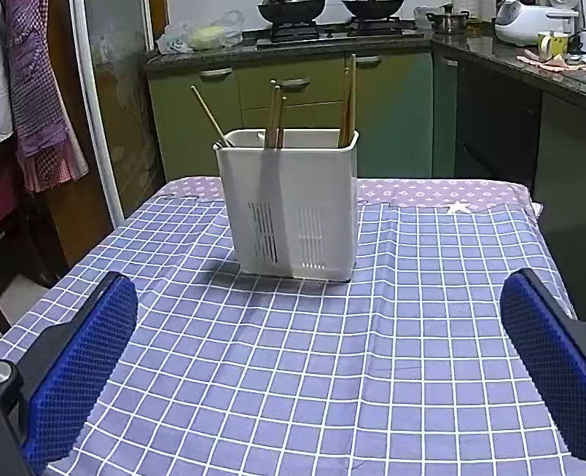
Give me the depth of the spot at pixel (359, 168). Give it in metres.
Somewhere near 2.088 m.
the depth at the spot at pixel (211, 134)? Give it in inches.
Roughly 77.4 in from the viewpoint.
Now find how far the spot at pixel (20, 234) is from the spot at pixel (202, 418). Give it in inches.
Estimated: 63.7 in.
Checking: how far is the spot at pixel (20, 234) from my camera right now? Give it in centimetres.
I'd say 159.4 cm.
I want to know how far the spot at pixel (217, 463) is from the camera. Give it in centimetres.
It's roughly 31.4 cm from the lens.
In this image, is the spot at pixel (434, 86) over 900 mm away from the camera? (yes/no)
Yes
